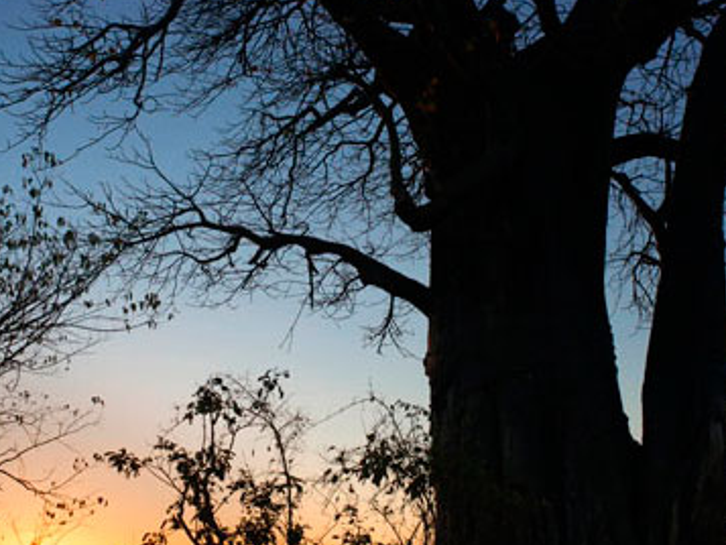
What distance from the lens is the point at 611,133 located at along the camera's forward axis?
9.63m

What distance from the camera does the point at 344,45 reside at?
9818mm

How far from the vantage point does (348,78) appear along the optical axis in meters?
9.82

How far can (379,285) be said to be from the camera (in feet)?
31.6

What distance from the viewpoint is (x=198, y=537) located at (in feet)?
27.8

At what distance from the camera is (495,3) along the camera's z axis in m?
10.0

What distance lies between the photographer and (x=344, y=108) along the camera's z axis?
10.9m

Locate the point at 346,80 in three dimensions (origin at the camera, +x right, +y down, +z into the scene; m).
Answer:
(-0.15, -1.70, 9.97)

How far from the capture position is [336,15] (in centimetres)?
917

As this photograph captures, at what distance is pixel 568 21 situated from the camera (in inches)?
370
